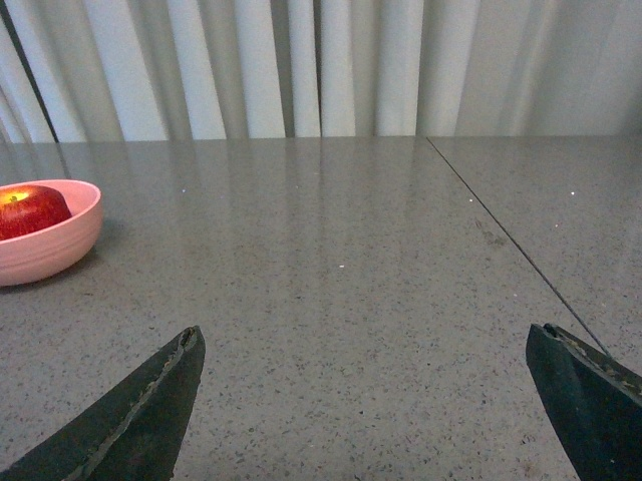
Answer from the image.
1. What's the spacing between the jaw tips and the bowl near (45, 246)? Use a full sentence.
The gap between the jaw tips and the bowl near (45, 246) is about 0.307 metres.
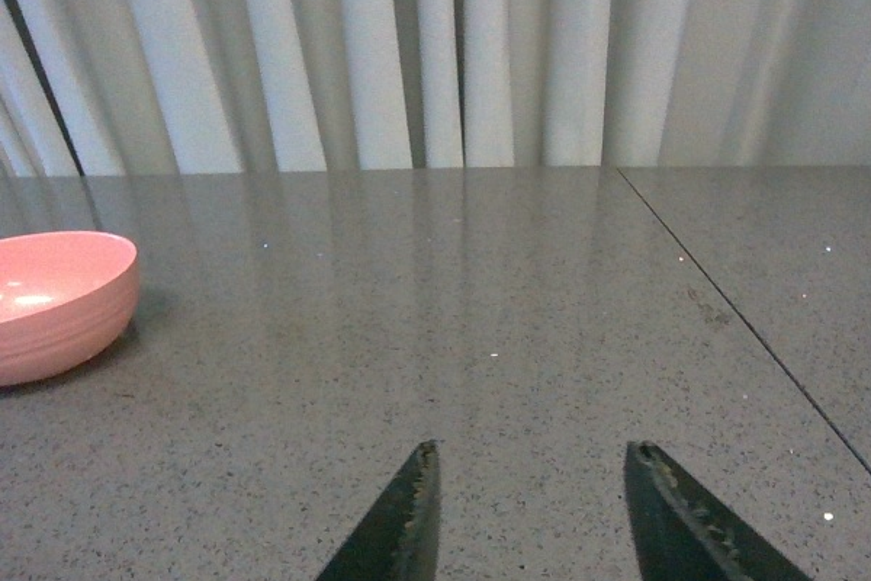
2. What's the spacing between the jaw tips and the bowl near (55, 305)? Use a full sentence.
The gap between the jaw tips and the bowl near (55, 305) is about 0.302 metres.
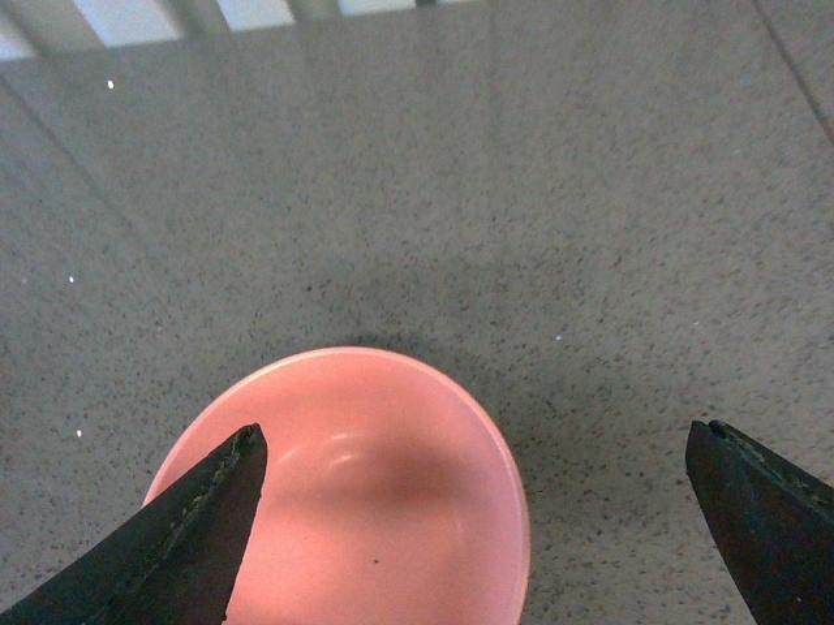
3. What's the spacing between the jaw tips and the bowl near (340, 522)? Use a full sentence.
The gap between the jaw tips and the bowl near (340, 522) is about 0.156 metres.
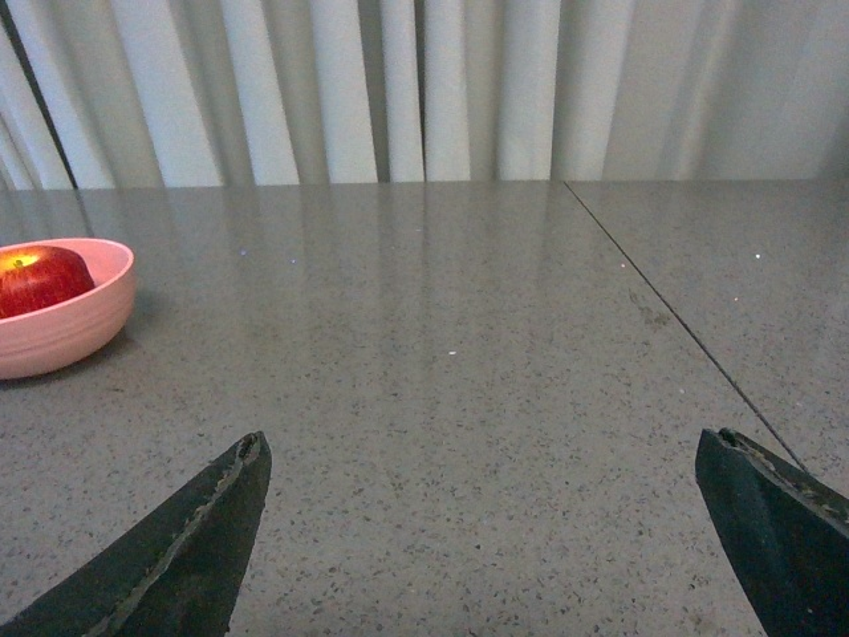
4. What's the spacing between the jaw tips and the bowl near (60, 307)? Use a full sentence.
The gap between the jaw tips and the bowl near (60, 307) is about 0.301 metres.
